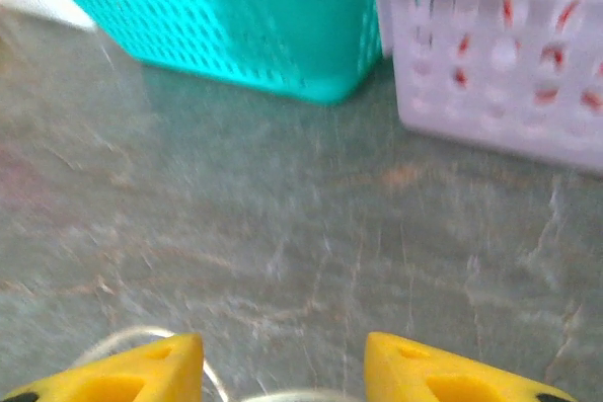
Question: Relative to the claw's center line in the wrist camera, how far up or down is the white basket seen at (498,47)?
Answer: 2.4 inches up

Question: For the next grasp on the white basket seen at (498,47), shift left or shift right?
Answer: right

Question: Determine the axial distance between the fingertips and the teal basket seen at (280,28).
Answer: 4.7 inches

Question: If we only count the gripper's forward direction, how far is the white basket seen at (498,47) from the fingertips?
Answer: 2.9 inches

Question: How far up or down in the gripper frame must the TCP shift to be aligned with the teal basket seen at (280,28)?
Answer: 2.6 inches up

